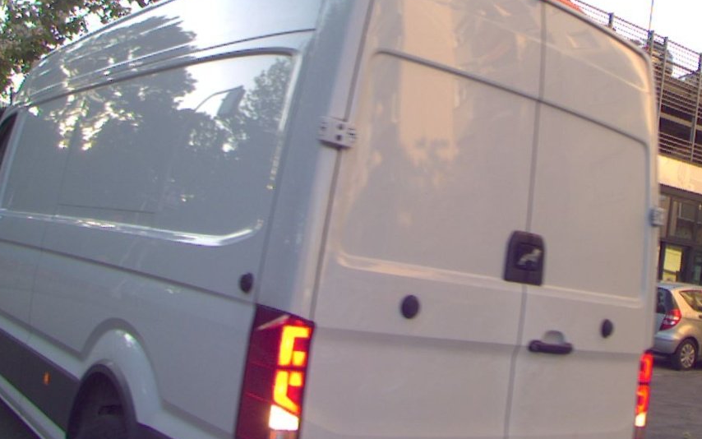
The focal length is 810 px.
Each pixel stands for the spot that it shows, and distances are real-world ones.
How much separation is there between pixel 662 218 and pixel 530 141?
2.79 ft

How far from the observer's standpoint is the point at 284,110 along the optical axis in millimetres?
2706

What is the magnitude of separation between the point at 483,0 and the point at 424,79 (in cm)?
40

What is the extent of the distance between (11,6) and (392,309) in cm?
1558

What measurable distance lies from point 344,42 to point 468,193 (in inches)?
25.3

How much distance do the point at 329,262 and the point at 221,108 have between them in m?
0.88

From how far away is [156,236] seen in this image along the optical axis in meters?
3.25

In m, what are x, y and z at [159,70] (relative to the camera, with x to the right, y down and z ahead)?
(-0.85, -0.64, 3.74)

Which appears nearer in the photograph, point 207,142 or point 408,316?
point 408,316

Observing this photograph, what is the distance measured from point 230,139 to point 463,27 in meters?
0.90

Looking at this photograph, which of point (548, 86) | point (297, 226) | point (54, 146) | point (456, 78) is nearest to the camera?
point (297, 226)

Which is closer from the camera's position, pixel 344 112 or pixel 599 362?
pixel 344 112

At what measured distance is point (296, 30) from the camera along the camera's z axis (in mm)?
2762

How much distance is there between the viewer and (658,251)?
3407 mm

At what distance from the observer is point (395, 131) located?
2.63 metres

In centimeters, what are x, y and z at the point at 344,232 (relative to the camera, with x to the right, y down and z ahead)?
(-2, 4, 253)

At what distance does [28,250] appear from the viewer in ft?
15.7

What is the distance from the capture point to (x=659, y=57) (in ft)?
11.1

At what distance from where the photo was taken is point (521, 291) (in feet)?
9.37

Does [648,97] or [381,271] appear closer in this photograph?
[381,271]

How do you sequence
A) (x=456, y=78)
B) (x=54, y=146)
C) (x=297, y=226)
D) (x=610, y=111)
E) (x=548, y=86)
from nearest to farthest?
(x=297, y=226) < (x=456, y=78) < (x=548, y=86) < (x=610, y=111) < (x=54, y=146)

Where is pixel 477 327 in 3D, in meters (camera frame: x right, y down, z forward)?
(0.44, 0.36, 2.75)

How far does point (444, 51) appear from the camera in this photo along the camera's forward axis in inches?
107
